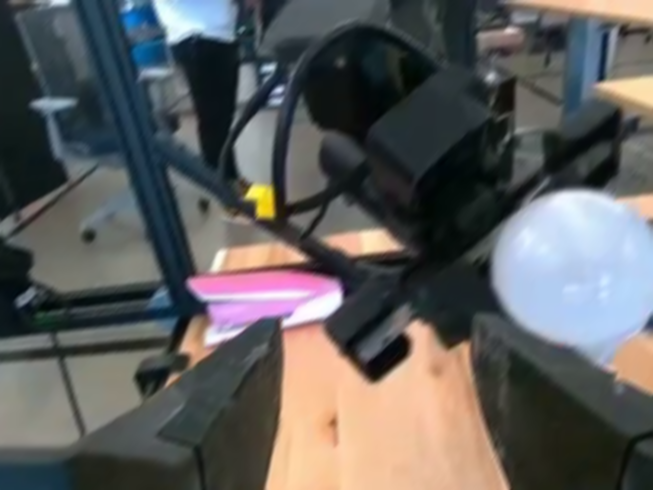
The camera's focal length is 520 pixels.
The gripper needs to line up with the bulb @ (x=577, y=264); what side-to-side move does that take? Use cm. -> 8.1 centimeters right
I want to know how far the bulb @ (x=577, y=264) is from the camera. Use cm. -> 19.4 centimeters
